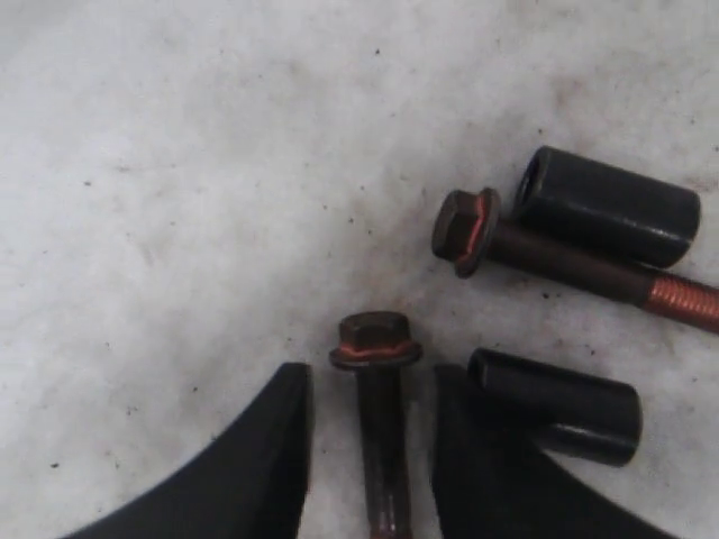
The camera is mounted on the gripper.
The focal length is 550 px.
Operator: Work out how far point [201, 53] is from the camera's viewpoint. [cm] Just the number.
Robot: 13.2
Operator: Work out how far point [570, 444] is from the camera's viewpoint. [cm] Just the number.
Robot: 11.5
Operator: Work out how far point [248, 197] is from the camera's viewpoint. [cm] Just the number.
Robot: 13.1
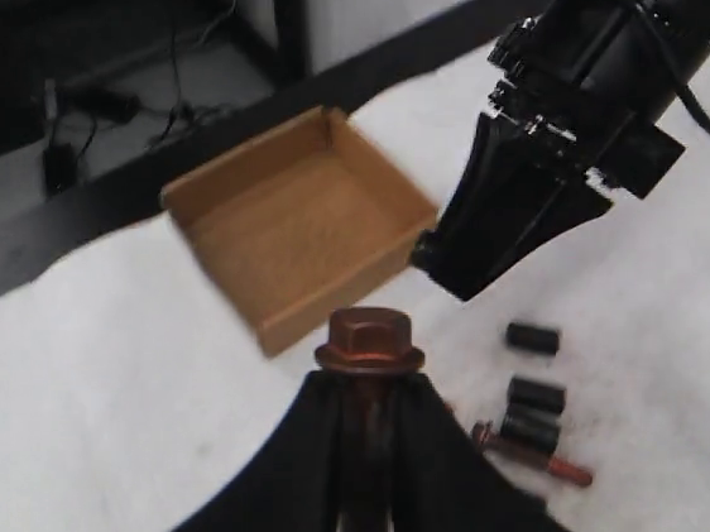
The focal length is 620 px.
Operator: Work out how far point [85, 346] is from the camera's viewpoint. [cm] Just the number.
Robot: 44.2
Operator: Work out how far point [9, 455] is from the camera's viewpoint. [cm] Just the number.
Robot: 39.6
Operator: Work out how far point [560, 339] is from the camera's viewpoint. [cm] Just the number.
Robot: 43.9
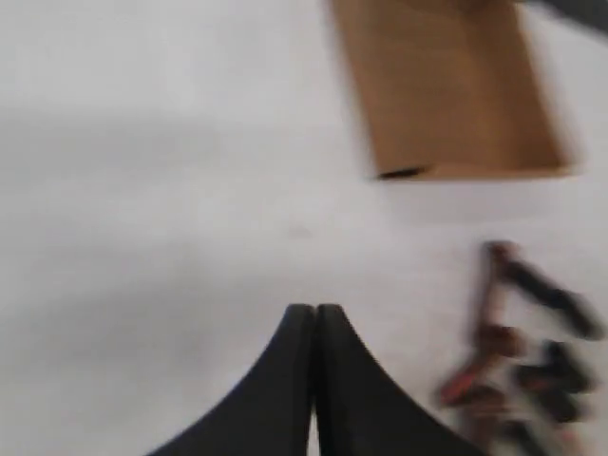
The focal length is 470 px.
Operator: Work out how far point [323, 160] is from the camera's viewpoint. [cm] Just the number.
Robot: 26.5
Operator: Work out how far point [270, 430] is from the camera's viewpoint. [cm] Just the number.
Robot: 6.6
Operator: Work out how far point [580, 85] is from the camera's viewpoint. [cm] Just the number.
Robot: 48.4
